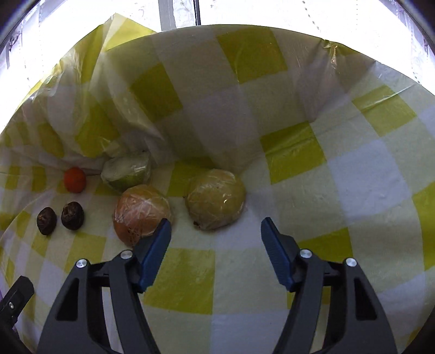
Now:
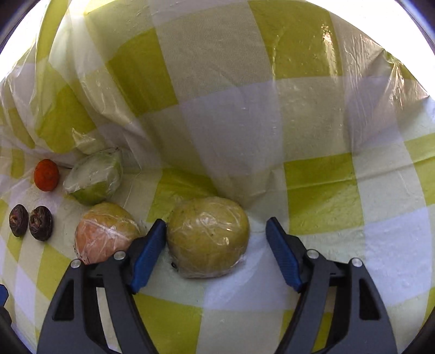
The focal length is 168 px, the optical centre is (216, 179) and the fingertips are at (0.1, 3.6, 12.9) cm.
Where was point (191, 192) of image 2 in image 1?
[198, 171]
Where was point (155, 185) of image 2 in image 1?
[170, 172]
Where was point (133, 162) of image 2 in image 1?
[152, 159]
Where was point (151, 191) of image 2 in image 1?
[168, 176]
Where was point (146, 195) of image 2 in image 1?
[165, 180]
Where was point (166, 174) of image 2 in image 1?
[177, 163]
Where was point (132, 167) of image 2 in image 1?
[153, 163]
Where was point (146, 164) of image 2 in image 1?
[162, 158]
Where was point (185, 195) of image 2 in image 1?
[194, 174]
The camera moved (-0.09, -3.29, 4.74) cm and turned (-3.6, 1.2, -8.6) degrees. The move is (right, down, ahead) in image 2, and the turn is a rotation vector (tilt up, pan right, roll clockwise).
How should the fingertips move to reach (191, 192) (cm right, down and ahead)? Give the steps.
In image 1: (198, 171)
Lens distortion: small
Corrected for the turn = (198, 171) rotated by (3.6, -1.2, 8.6) degrees = (197, 157)
Parallax in y = 157 − 192 = -35 px
Pixels from centre = 157 − 179 = -22 px
Depth = (focal length × move down − pixels from centre × move ahead) ÷ parallax = (168 × (-3.29) − (-22) × 4.74) ÷ (-35) = (-552.72 − (-104.28)) ÷ (-35) = -448.44 ÷ (-35) = 12.8 cm
Right of the camera = (x − centre x) × depth ÷ focal length = (191 − 216) × 12.8 ÷ 168 = -1.9 cm
Down from the camera = (y − centre y) × depth ÷ focal length = (192 − 179) × 12.8 ÷ 168 = 1.0 cm
Offset = (right, down, depth) − fingertips = (-1.9, 1.0, 12.8) − (0.1, 3.6, 12.9) = (-2.0, -2.6, -0.1) cm
Between the fingers? no
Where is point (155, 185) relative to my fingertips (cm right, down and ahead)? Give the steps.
In image 1: (170, 172)
Lens distortion: small
Corrected for the turn = (170, 172) rotated by (3.6, -1.2, 8.6) degrees = (168, 154)
Parallax in y = 154 − 185 = -31 px
Pixels from centre = 154 − 179 = -25 px
Depth = (focal length × move down − pixels from centre × move ahead) ÷ parallax = (168 × (-3.29) − (-25) × 4.74) ÷ (-31) = (-552.72 − (-118.5)) ÷ (-31) = -434.22 ÷ (-31) = 14.0 cm
Right of the camera ≈ -5.4 cm
Down from the camera ≈ 0.5 cm
Offset = (right, down, depth) − fingertips = (-5.4, 0.5, 14.0) − (0.1, 3.6, 12.9) = (-5.5, -3.1, 1.1) cm
Between the fingers? no
